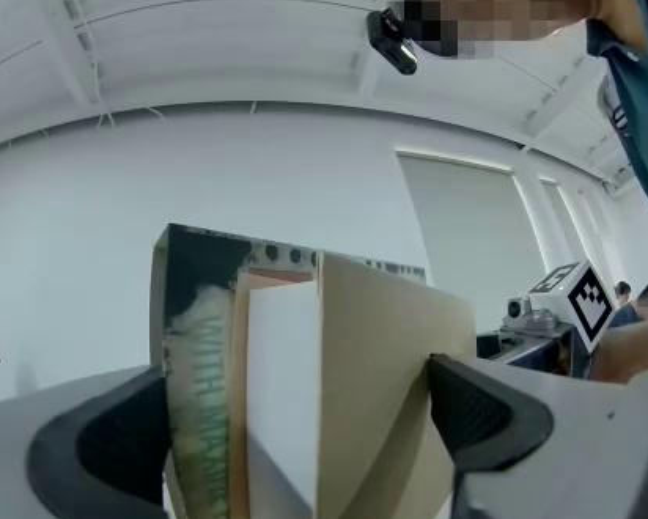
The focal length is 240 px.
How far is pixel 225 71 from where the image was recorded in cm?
115.4

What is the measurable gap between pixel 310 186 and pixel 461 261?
1126 millimetres

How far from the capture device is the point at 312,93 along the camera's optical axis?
131.4cm

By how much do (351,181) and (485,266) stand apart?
3.797ft

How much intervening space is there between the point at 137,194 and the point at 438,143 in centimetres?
213.5

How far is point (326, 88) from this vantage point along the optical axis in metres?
1.342

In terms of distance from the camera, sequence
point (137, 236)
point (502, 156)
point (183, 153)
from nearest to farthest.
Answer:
point (137, 236), point (183, 153), point (502, 156)

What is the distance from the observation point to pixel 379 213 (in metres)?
1.303

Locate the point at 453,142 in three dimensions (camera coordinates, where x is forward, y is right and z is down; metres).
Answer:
(1.794, 1.139, -0.993)

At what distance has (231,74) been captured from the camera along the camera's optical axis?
118.4 centimetres

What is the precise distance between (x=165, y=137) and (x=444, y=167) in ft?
6.888

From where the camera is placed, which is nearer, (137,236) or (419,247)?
(137,236)

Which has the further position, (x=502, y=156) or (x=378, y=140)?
(x=502, y=156)

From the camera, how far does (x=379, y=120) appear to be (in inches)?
64.58

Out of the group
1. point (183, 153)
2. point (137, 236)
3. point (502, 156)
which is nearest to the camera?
point (137, 236)

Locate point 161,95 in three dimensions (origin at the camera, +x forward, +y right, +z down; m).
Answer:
(1.083, -1.005, -1.022)

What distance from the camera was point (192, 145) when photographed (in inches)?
47.06

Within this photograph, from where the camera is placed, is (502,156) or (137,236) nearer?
(137,236)

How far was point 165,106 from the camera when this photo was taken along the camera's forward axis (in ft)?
4.151

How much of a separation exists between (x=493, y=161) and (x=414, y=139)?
2.938 feet

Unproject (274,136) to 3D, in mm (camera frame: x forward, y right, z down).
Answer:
(1345, -303, -773)

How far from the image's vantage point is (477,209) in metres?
1.747

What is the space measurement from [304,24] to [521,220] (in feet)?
7.720
